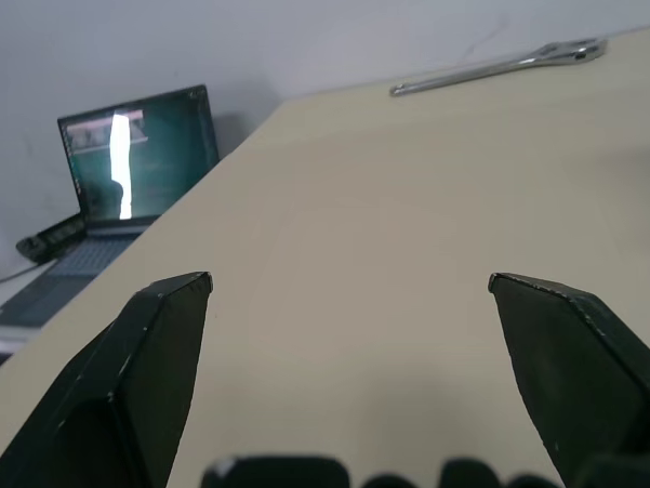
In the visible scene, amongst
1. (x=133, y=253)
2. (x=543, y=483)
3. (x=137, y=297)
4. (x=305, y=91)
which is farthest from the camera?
(x=305, y=91)

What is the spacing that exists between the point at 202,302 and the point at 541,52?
61.7 centimetres

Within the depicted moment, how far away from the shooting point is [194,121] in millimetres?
789

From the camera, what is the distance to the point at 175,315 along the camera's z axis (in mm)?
78

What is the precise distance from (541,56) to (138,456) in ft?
2.090

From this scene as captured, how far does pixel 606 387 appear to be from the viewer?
0.065 m

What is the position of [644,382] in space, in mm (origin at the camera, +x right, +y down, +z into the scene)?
(45, 20, 61)

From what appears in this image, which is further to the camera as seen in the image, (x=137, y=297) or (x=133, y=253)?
(x=133, y=253)

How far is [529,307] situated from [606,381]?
23 mm

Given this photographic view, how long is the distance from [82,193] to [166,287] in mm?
958

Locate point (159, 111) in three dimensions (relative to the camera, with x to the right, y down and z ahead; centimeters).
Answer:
(-31.1, -24.9, 79.9)

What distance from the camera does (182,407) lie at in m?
0.081

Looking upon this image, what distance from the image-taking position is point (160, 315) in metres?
0.072

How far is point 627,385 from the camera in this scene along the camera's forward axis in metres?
0.061

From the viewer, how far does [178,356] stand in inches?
3.13

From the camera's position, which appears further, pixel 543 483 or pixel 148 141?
pixel 148 141

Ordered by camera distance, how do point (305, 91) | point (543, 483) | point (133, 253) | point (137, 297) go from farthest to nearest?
point (305, 91) > point (133, 253) > point (137, 297) > point (543, 483)

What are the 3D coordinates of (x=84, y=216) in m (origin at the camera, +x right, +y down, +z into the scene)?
(-0.528, -0.060, 0.926)

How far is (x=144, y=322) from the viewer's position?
0.069 meters

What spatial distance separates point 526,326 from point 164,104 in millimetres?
830

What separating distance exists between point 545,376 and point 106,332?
7.9 cm

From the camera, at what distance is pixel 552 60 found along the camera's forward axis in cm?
53.4
